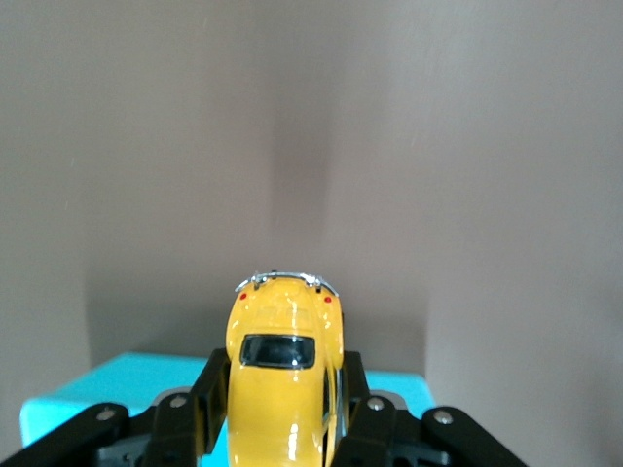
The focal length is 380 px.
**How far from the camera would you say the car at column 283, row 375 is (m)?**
0.132 metres.

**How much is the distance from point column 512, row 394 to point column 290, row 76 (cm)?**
33.0 centimetres.

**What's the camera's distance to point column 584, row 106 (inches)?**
11.1 inches.

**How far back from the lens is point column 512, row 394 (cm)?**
32.1 centimetres.

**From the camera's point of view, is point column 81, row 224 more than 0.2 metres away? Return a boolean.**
True

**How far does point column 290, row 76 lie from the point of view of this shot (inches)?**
12.3 inches.

